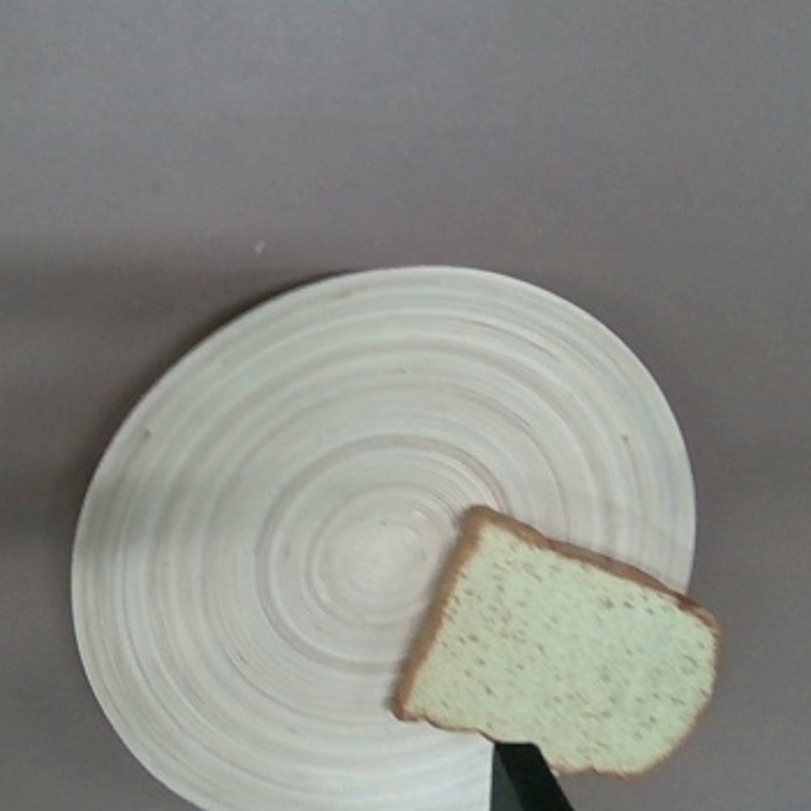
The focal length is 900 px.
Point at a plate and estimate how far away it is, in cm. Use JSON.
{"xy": [326, 576], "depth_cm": 44.4}
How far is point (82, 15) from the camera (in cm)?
35.6
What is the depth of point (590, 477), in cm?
43.5
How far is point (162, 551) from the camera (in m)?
0.411
